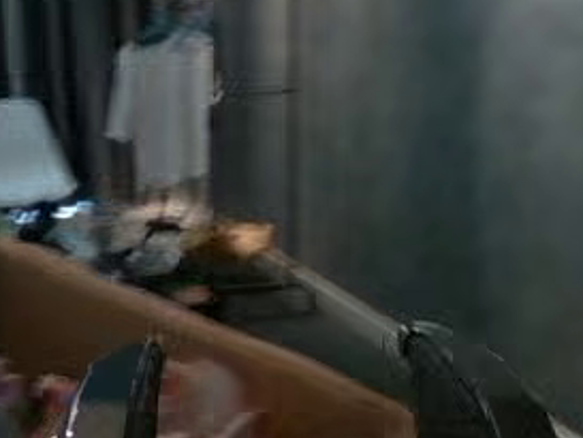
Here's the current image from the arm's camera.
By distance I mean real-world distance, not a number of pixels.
The spot at pixel (118, 402) from the spot at pixel (522, 411), distance? No need to be exact.
=> 4cm
Estimate the distance between the camera and the spot at pixel (97, 404). No need to be exact.
=> 8cm
What's the camera's distance to the spot at pixel (99, 377)? No need to be exact.
=> 9cm
how far away is the spot at pixel (522, 411) from the camera in this shot
No need to be exact.
=> 8cm
How far away does the spot at pixel (118, 402) sit from the point where this was shot? No need to be exact.
=> 8cm
